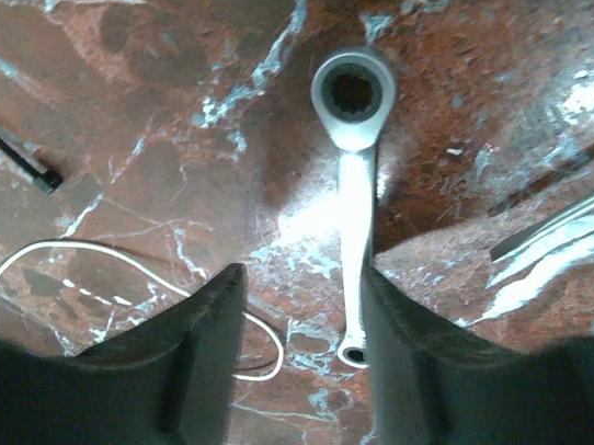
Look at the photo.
Of the two, the surface at <403, 431> and the surface at <8, 90>, the farther is the surface at <8, 90>.
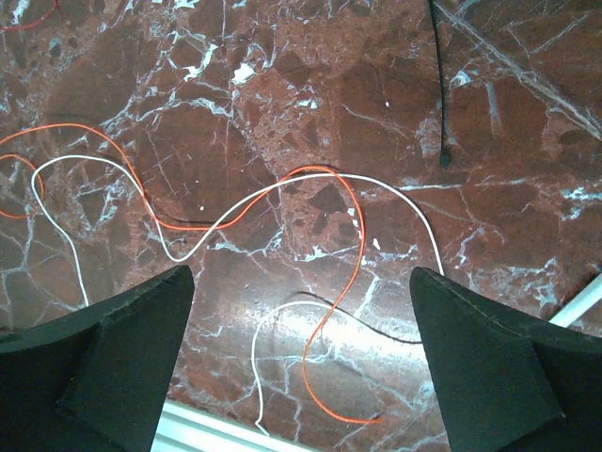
Of the two, the surface at <388, 118> and the surface at <277, 266>, the farther is the surface at <277, 266>.
